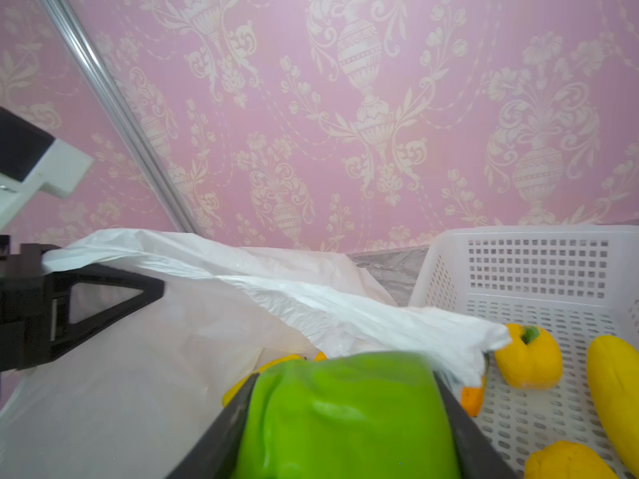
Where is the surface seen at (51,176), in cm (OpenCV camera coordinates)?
(-16.1, -3.6, 17.6)

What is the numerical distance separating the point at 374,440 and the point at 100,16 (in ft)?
2.903

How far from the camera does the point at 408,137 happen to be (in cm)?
51.9

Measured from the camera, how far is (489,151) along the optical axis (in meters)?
0.482

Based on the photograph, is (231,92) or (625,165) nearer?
(625,165)

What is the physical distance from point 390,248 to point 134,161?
0.692 m

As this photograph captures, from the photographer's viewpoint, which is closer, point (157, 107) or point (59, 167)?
point (59, 167)

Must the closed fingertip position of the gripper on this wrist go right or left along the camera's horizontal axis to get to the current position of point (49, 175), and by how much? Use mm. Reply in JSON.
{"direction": "left", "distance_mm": 168}

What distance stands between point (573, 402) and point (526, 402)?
4.4 centimetres

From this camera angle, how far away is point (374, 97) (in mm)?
503

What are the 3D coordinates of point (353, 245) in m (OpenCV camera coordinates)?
(0.091, 0.013, 0.691)

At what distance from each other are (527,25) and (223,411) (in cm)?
57.9

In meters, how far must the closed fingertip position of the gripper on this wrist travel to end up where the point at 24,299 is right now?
0.184

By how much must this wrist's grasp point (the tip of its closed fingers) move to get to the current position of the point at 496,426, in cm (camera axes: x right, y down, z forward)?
(18.6, 14.1, 18.6)

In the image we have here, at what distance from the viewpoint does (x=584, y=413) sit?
0.261 m

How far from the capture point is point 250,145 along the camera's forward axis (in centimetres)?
64.9

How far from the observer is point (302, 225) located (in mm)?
714

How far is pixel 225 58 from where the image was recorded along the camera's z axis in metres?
0.564

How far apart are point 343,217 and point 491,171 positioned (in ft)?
1.074

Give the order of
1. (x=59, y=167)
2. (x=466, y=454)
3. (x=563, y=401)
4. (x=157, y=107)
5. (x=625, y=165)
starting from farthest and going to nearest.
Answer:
(x=157, y=107)
(x=625, y=165)
(x=563, y=401)
(x=59, y=167)
(x=466, y=454)

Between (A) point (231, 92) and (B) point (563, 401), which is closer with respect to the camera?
(B) point (563, 401)

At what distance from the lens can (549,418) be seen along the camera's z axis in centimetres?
26.8

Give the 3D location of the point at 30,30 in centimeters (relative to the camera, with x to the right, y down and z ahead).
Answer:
(-57.8, -39.3, 58.3)

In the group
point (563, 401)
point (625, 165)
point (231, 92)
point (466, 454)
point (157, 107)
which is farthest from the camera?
point (157, 107)

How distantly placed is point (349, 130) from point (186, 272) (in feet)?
1.488

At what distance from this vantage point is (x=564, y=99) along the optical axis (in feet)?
1.336

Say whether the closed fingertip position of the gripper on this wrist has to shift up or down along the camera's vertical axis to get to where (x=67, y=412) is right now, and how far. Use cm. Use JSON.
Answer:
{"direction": "down", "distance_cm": 7.9}
